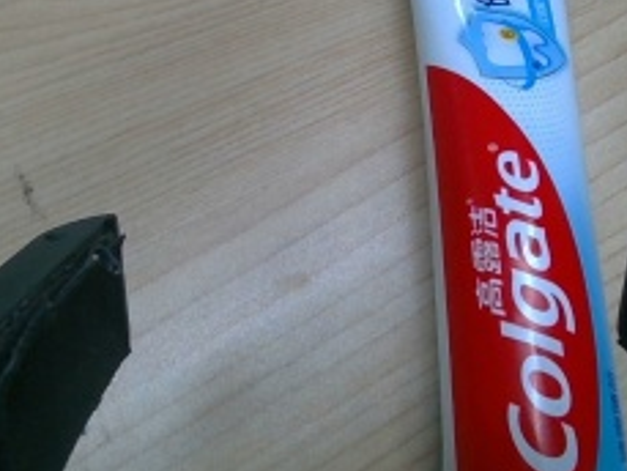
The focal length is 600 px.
[request] How far back from the lens is the spot at pixel (423, 324)? Answer in a sentence.
[reply] That's 15.7 centimetres.
[request] what depth is the spot at pixel (611, 395) at
Tell me briefly.
[reply] Roughly 12.3 centimetres from the viewpoint.
[request] What's the camera's distance to the spot at pixel (324, 412)? Answer in a sentence.
[reply] I'd estimate 14.9 centimetres.
[request] Which one is less deep in the scene, the spot at pixel (83, 453) or the spot at pixel (491, 379)? Tell me briefly.
[reply] The spot at pixel (491, 379).
[request] Which is further off, the spot at pixel (67, 305) or the spot at pixel (450, 78)? Tell me briefly.
[reply] The spot at pixel (450, 78).
[request] what's the real distance the spot at pixel (491, 379) to the spot at pixel (324, 412)
Tell me briefly.
[reply] About 4.5 centimetres apart.
[request] How far are the spot at pixel (450, 78) and the spot at pixel (611, 395) from each other? Answer in a sentence.
[reply] The distance is about 8.3 centimetres.
[request] distance the spot at pixel (67, 305) and the spot at pixel (423, 324)
Tell me briefly.
[reply] ~10.1 centimetres
